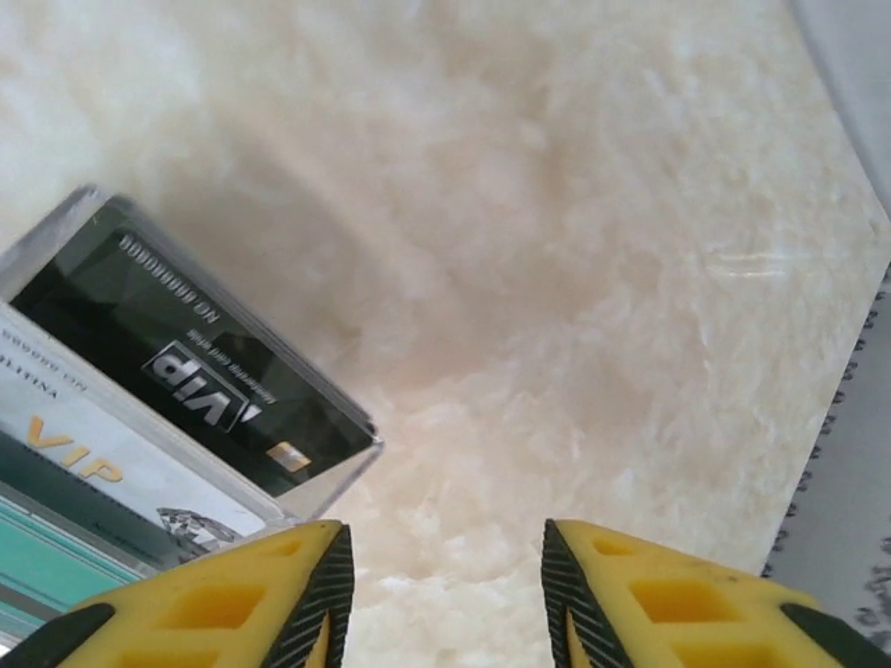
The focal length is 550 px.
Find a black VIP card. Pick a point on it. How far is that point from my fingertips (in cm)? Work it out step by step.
Where the fingertips would meet: pixel (449, 546), depth ≈ 9.3 cm
Black VIP card: pixel (119, 295), depth ≈ 13.2 cm
Forward = object depth - fingertip depth = 13.2 - 9.3 = 3.9 cm
Right of the fingertips ≈ -8.0 cm
Down from the fingertips ≈ -4.6 cm
Straight-line distance = sqrt(forward^2 + right^2 + down^2) = sqrt(3.9^2 + (-8.0)^2 + (-4.6)^2) = 10.0 cm
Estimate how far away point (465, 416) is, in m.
0.257
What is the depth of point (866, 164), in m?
0.437
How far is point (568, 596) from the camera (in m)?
0.083
